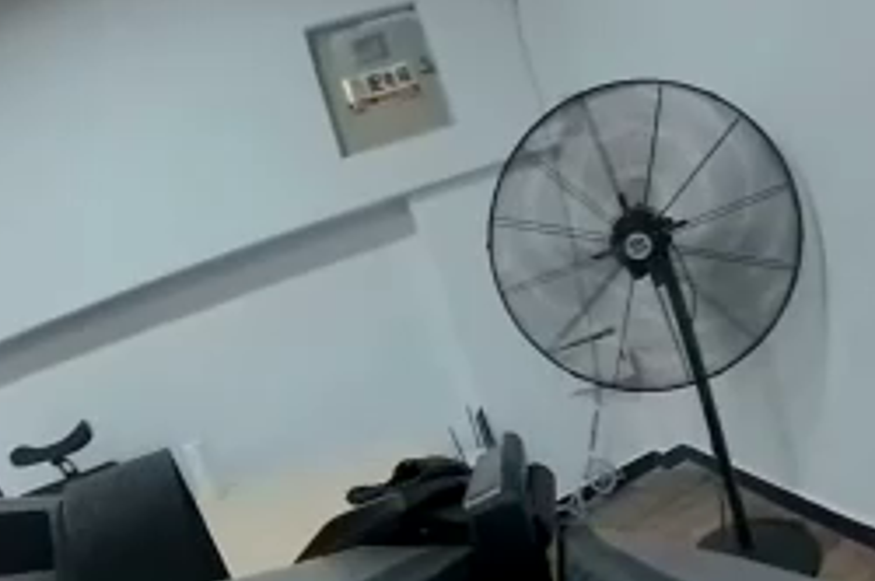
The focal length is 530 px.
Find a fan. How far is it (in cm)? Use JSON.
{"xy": [649, 208], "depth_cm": 142.7}
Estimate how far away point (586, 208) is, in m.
1.50
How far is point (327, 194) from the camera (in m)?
2.21
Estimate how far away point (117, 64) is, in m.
1.96
